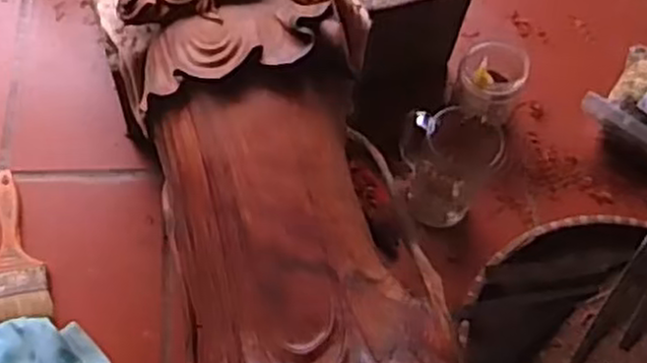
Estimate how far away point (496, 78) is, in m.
0.80
